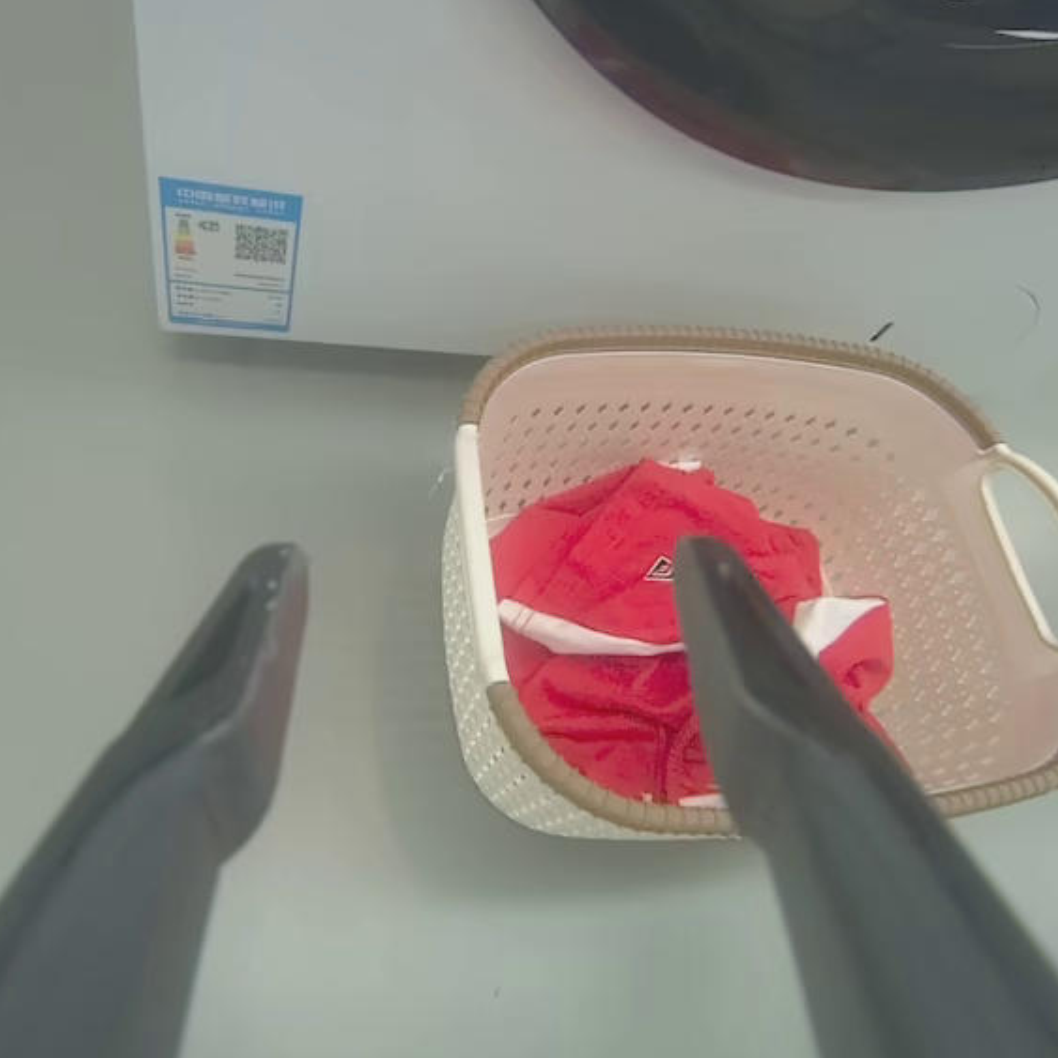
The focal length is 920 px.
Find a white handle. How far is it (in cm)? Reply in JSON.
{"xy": [1008, 457], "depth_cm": 46.1}
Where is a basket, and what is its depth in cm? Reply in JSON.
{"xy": [833, 435], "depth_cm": 51.8}
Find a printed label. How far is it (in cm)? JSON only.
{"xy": [232, 228], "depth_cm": 45.3}
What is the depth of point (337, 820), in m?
0.443
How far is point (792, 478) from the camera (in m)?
0.548
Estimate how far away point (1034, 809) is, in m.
0.545
